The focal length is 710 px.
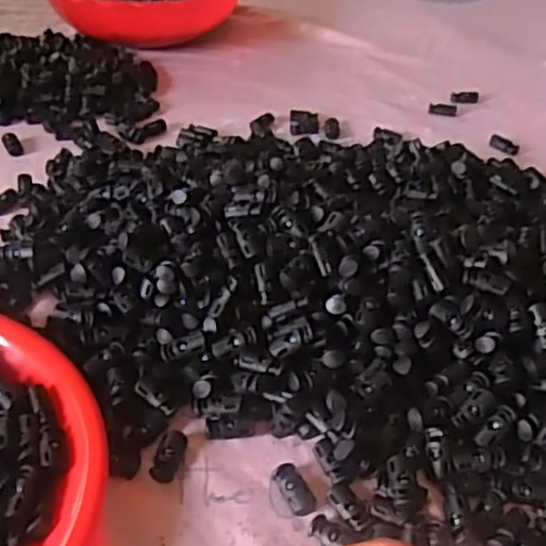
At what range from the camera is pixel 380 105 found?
70.4 cm

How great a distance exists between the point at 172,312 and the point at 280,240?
7.9 cm

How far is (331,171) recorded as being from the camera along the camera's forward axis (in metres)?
0.585

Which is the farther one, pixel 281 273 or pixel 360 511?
pixel 281 273

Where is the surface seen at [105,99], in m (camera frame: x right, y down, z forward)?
(-0.156, -0.160, 0.662)

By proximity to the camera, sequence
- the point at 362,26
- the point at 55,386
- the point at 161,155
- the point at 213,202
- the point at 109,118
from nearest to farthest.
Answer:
the point at 55,386
the point at 213,202
the point at 161,155
the point at 109,118
the point at 362,26

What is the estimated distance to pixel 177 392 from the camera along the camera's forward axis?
40.5 cm

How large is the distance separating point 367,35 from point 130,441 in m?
0.614

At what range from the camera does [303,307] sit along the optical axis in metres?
0.413

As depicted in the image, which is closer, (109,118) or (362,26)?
(109,118)

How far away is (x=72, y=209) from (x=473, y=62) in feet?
1.618

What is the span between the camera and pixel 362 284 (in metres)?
0.423

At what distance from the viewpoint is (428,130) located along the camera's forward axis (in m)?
0.676

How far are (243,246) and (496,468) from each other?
19.3 cm

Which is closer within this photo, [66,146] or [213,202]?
[213,202]

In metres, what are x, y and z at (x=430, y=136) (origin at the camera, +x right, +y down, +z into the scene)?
(0.145, -0.125, 0.669)

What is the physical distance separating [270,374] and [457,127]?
1.273 feet

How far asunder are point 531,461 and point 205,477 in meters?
0.173

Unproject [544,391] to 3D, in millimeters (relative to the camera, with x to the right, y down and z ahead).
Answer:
(156, 69, 413)

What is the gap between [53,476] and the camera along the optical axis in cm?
34.2

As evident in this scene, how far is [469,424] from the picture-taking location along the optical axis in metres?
0.391

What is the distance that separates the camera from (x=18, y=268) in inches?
18.33

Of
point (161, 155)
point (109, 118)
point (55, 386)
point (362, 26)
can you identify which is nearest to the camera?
point (55, 386)
